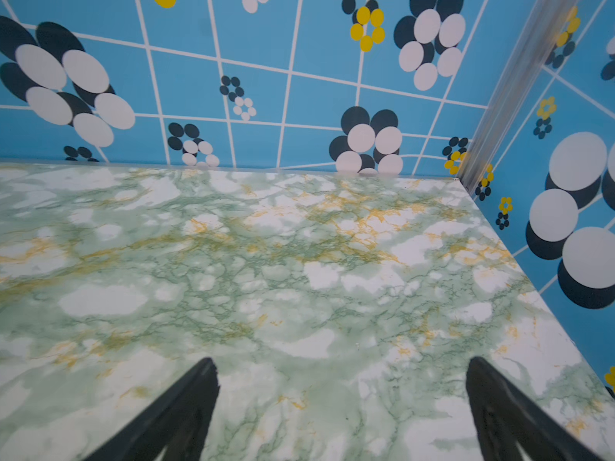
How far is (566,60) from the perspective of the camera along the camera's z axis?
342mm

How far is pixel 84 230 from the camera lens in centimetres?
38.1

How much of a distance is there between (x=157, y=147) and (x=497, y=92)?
2.087ft

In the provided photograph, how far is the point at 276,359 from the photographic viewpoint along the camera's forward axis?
0.272 metres

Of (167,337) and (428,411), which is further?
(167,337)

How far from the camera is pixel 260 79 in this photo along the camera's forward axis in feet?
1.421

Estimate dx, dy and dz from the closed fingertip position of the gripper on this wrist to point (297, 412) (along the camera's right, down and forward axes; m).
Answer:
(-0.017, 0.107, 0.146)

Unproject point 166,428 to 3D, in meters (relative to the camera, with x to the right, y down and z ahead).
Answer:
(-0.036, 0.049, 0.074)

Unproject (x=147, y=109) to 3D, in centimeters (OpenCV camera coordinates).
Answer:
(-26.7, -19.3, 46.3)

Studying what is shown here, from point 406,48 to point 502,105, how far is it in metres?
0.204

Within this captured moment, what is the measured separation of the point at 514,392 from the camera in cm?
7.1

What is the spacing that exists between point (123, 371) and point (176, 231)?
17.2 cm

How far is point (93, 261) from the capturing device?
348 mm

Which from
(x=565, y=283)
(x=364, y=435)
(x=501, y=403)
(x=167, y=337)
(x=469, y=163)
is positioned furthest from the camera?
(x=469, y=163)

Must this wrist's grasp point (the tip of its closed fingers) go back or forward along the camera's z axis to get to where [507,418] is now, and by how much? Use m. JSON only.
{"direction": "back", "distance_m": 0.028}

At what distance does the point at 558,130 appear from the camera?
357 millimetres

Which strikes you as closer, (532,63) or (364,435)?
(364,435)

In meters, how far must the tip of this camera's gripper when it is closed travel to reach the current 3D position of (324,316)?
0.215

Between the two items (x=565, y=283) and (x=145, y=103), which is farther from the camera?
(x=145, y=103)

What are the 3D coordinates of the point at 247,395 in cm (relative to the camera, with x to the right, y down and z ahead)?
(-5.3, 14.3, 25.0)

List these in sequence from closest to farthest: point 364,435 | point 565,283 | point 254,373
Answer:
1. point 364,435
2. point 254,373
3. point 565,283

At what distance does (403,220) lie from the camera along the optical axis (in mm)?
426

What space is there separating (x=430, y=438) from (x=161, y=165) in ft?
1.883

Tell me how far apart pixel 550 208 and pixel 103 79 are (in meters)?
0.732

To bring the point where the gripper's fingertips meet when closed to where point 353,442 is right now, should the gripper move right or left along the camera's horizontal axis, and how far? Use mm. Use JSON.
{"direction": "right", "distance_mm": 31}

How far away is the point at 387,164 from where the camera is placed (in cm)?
53.5

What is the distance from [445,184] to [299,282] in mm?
376
